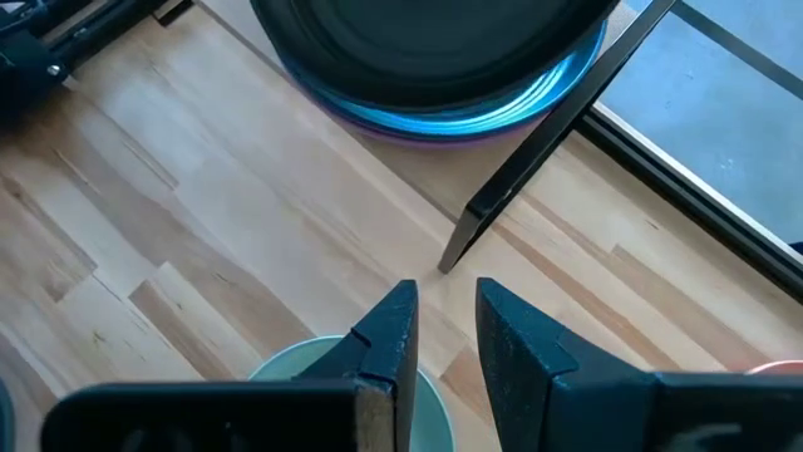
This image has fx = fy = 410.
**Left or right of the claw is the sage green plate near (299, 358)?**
I'd say left.

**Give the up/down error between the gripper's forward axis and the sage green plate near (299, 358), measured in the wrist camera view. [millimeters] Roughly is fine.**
That's 165mm down, gripper frame.

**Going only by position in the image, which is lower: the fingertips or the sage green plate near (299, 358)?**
In the image, the sage green plate near (299, 358) appears lower than the fingertips.

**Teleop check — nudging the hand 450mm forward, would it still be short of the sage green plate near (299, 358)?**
No.

